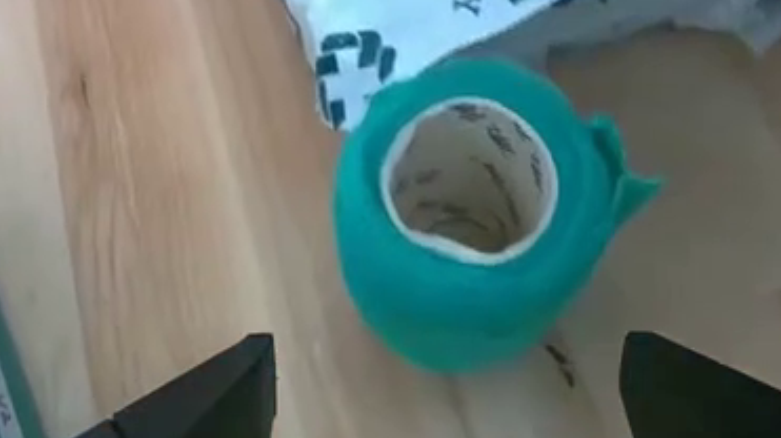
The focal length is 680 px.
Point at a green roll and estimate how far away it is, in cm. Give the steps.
Pixel: (489, 188)
Edge pixels: (360, 126), (575, 292)
Size in pixels = √((575 - 360)² + (292 - 126)²) = 272 px
Physical size ≈ 4.5 cm
Depth = focal length × physical size / size in pixels = 680 × 4.5 / 272 = 11.2 cm
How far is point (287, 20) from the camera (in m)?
0.19
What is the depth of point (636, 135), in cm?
17.4
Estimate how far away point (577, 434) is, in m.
0.15
